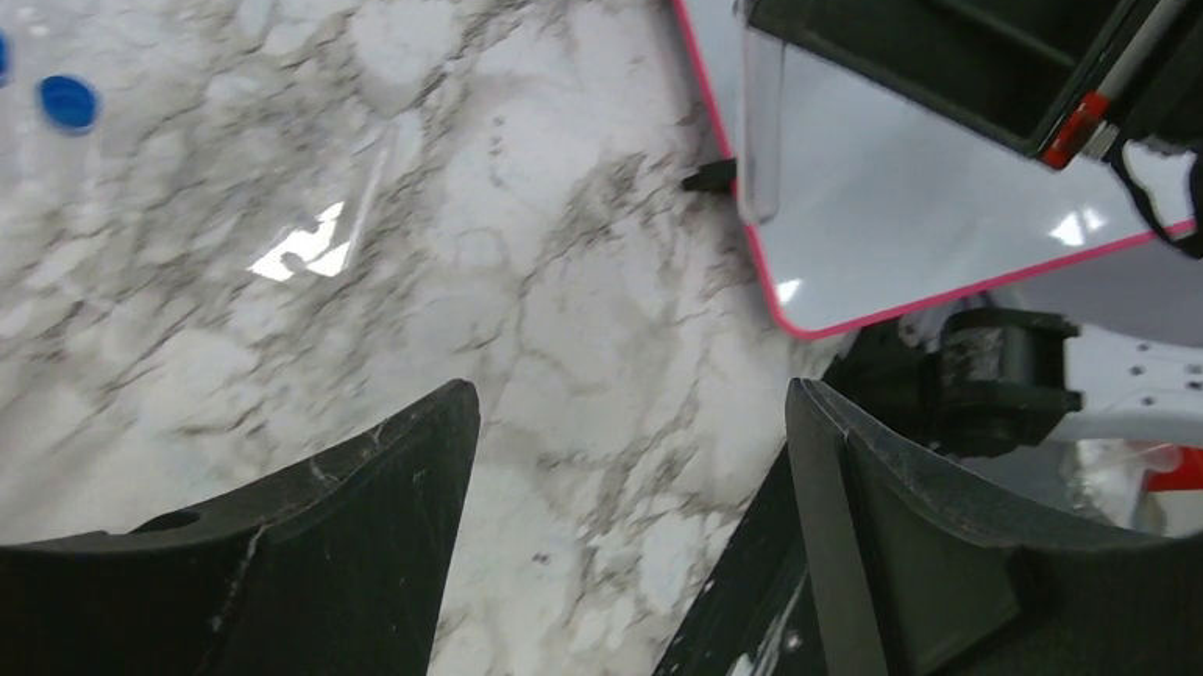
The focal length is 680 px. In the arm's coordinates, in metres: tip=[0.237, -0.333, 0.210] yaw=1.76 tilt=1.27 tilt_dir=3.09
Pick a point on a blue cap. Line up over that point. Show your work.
Blue cap: pixel (70, 106)
Going straight down, the gripper lands at: (377, 463)
Offset right in the image ≈ -0.117 m
Offset up in the image ≈ 0.085 m
Image right, in the arm's axes = (cos(yaw), sin(yaw)) = (cos(1.76), sin(1.76)) = (-0.188, 0.982)
Image up, in the arm's axes = (-sin(yaw), cos(yaw)) = (-0.982, -0.188)
Move = offset right × image right + offset up × image up = -0.117 × (-0.188, 0.982) + 0.085 × (-0.982, -0.188) = (-0.061, -0.131) m
Target = tip + move = (0.237, -0.333) + (-0.061, -0.131) = (0.176, -0.464) m
Length of the move = √((-0.061)² + (-0.131)²) = 0.145 m
Lined up before the move (within 0.02 m)? 0.145 ≥ 0.02, so no
